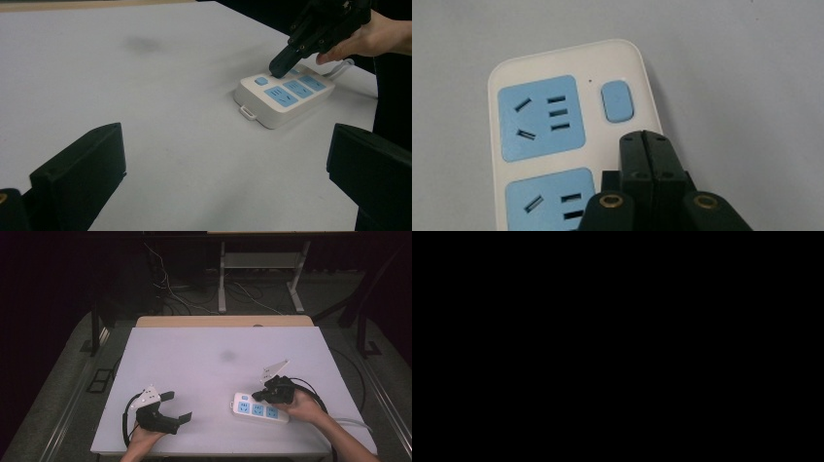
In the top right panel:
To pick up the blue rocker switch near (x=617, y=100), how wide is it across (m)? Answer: 0.011 metres
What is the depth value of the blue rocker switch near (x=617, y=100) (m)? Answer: 0.119 metres
